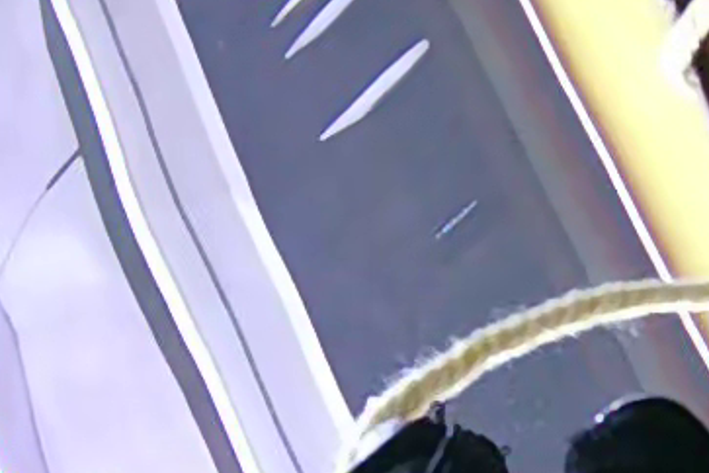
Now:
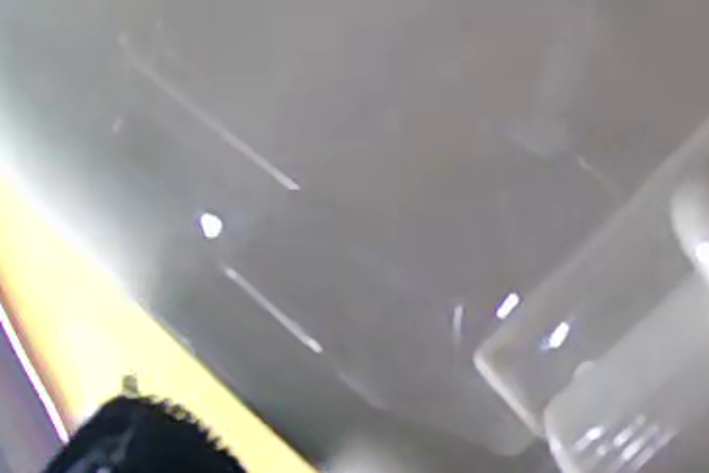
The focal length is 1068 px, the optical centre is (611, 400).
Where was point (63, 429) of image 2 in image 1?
[543, 19]
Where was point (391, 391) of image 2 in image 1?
out of view
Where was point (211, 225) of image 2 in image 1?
out of view
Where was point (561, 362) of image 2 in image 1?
out of view
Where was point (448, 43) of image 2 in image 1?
out of view
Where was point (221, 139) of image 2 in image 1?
out of view
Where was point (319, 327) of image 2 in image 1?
out of view
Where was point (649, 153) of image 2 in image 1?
out of view
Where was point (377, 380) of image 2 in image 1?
out of view
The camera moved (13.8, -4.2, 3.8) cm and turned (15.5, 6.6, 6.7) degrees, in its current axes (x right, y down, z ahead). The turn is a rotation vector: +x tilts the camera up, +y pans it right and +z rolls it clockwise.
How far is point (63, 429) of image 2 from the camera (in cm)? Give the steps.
In image 1: (543, 19)
Lens distortion: small
With the camera's turn undone = (543, 19) rotated by (-15.5, -6.6, -6.7) degrees = (399, 336)
Shift in x = 399 - 63 = 336 px
Pixels from centre = 399 - 611 = -212 px
Depth = (focal length × move right - pixels from centre × move ahead) / shift = (1068 × 13.8 - (-212) × 3.8) / 336 = (14738.4 - (-805.6)) / 336 = 15544 / 336 = 46.3 cm
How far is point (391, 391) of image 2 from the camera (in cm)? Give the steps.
In image 1: out of view, so can't triangulate
Depth ≈ 7.7 cm
